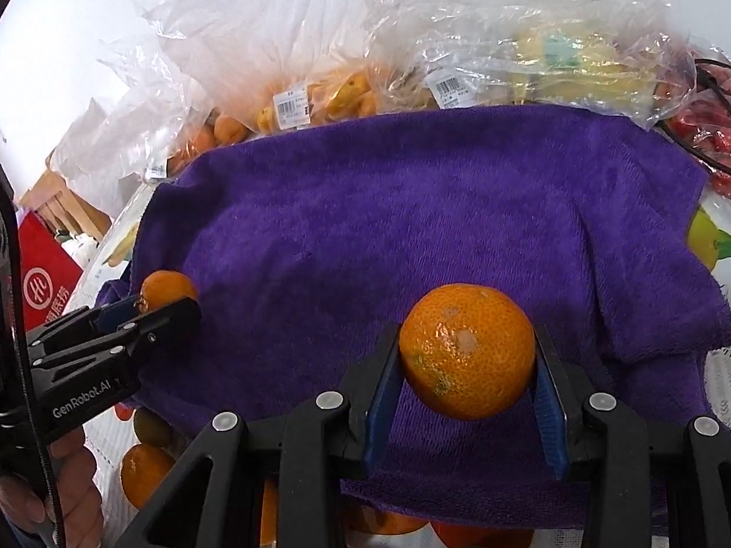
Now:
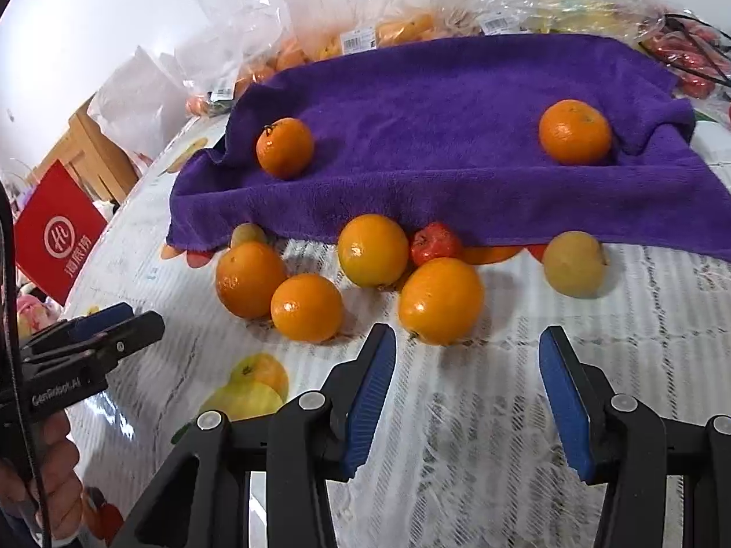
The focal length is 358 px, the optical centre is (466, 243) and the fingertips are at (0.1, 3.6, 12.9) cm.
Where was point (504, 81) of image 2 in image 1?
[454, 186]
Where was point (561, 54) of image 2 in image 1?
[539, 137]
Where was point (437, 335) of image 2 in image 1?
out of view
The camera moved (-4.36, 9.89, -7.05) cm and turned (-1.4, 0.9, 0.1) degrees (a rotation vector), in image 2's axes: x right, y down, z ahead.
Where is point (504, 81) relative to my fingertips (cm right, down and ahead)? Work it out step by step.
Same point in image 1: (454, 186)
Lens distortion: too large to triangulate
Depth by eye ~ 28.4 cm
Right of the camera ~ 3.3 cm
Down from the camera ~ -13.9 cm
From the fingertips = (right, down, depth) - fingertips = (3.3, -13.9, 28.4) - (0.1, 3.6, 12.9) = (3.2, -17.5, 15.5) cm
Would closing now pinch that exact spot? no
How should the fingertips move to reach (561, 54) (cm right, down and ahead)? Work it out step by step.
Same point in image 1: (539, 137)
Lens distortion: too large to triangulate
Depth by eye ~ 27.8 cm
Right of the camera ~ 8.5 cm
Down from the camera ~ -16.8 cm
From the fingertips = (right, down, depth) - fingertips = (8.5, -16.8, 27.8) - (0.1, 3.6, 12.9) = (8.4, -20.4, 14.9) cm
Would closing now pinch that exact spot? no
